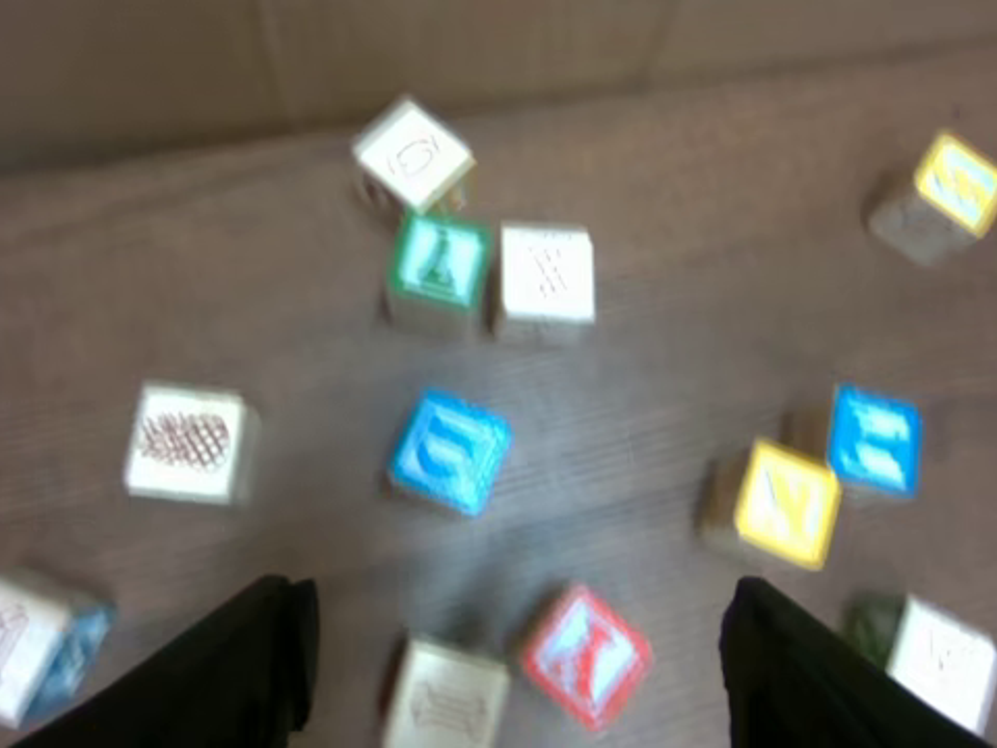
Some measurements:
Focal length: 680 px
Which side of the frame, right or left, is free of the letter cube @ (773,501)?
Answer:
left
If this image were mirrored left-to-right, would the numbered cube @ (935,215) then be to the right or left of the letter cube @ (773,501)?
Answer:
left
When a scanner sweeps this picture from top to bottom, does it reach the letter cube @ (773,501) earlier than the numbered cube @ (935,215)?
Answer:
no
